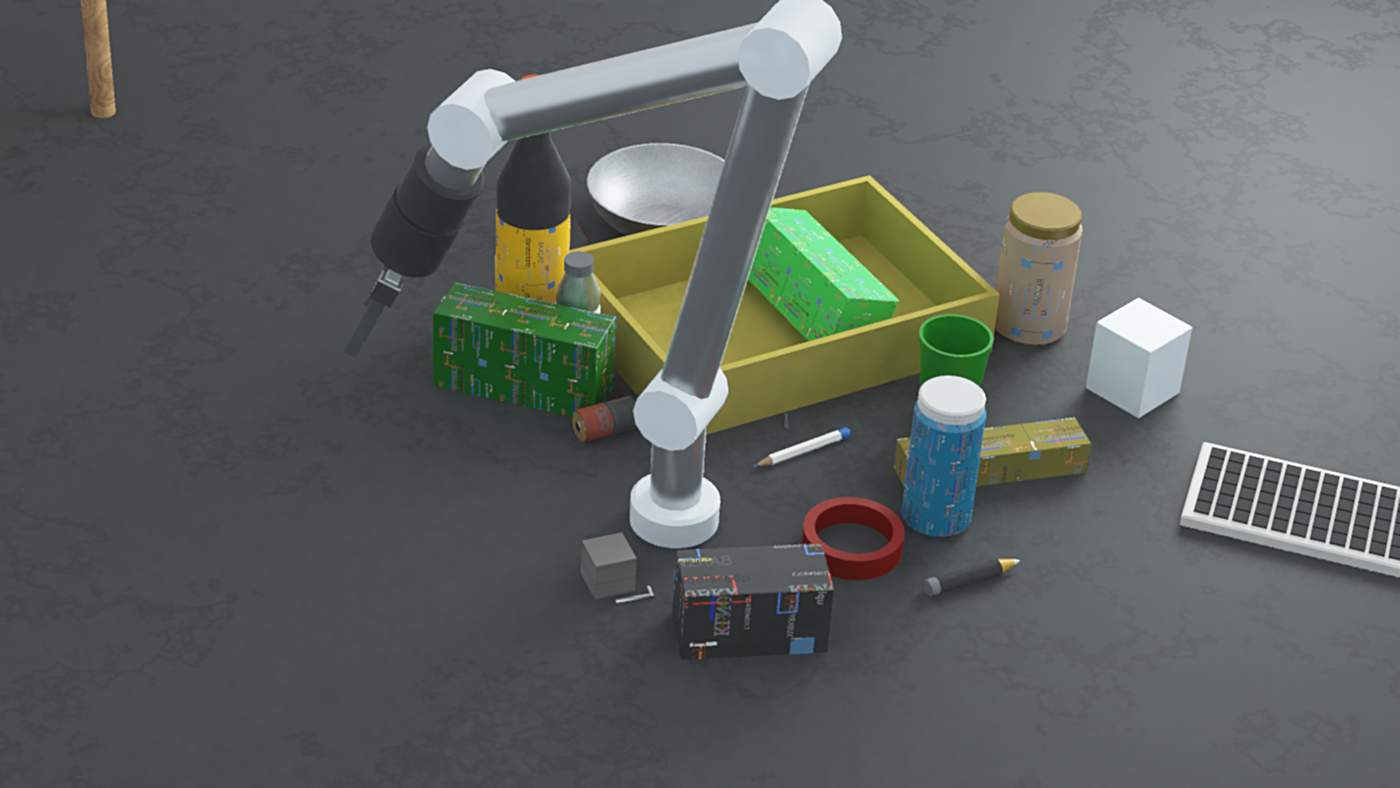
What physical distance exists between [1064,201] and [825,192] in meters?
0.28

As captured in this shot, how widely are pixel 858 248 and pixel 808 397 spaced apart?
0.31 meters

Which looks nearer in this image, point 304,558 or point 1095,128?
point 304,558

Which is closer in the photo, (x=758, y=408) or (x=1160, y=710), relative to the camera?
(x=1160, y=710)

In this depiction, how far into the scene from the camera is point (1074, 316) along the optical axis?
2.90 meters

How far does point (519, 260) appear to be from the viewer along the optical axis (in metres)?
2.73

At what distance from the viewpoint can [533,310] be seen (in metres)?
2.69

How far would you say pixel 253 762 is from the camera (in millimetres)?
2274

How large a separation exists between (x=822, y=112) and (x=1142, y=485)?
2.543ft

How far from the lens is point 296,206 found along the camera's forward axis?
2.99 meters

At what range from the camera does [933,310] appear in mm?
2756

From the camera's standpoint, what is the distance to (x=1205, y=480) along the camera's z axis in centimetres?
264.0

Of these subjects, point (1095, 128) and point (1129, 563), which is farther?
point (1095, 128)

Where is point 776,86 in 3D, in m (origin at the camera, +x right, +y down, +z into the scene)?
(0.064, -0.256, 2.210)

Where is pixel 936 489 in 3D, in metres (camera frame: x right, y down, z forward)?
(0.226, 0.091, 2.531)

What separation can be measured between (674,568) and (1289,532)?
604mm

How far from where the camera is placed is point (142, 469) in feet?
8.51

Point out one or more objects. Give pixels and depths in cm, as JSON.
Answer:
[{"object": "cube", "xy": [608, 565], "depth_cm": 245.3}]
